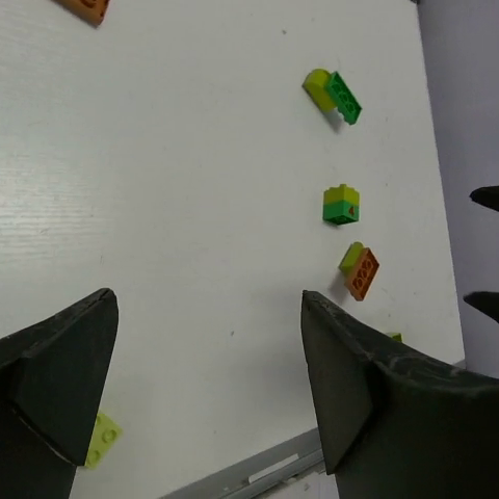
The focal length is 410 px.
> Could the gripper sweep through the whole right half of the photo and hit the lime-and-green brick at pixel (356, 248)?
yes
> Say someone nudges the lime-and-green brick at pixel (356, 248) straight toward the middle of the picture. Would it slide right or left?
left
